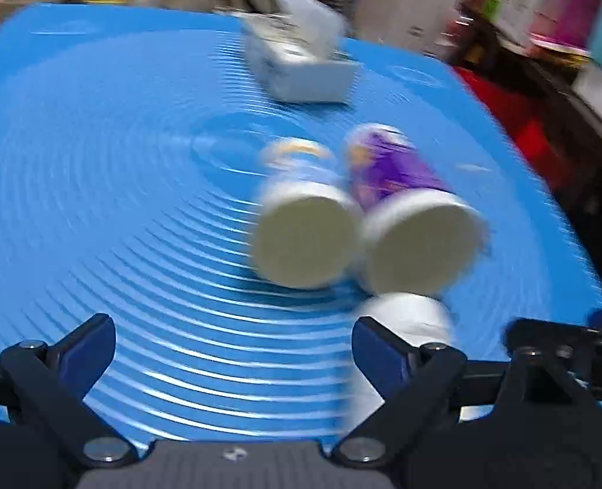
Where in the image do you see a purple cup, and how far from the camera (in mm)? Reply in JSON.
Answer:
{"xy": [405, 210], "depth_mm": 242}

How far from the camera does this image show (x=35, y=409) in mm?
64

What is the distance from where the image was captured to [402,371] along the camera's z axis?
0.111 m

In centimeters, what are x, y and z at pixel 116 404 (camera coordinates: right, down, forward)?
(-8.9, 8.1, 19.3)

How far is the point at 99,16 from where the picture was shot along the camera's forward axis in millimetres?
501

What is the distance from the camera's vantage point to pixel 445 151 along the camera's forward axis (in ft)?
1.474

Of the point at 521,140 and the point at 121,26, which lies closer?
the point at 121,26

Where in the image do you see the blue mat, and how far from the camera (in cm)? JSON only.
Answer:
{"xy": [61, 187], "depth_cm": 27.6}

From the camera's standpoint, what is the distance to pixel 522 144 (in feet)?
2.983

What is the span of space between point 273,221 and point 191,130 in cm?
16.6

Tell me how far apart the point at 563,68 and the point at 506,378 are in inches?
42.33

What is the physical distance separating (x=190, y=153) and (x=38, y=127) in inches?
5.39

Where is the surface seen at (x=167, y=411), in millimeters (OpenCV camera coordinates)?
(-64, 84, 199)

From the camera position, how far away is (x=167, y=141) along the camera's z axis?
0.342 meters

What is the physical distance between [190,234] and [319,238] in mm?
88

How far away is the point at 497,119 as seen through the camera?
1.118 m

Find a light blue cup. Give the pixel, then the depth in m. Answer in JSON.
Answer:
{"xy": [303, 216], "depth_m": 0.242}

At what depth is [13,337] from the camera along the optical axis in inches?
7.69

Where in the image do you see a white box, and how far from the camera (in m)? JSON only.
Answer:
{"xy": [303, 58], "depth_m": 0.402}

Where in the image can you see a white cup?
(408, 333)

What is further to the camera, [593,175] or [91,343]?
[593,175]

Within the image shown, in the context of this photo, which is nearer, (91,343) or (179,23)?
(91,343)
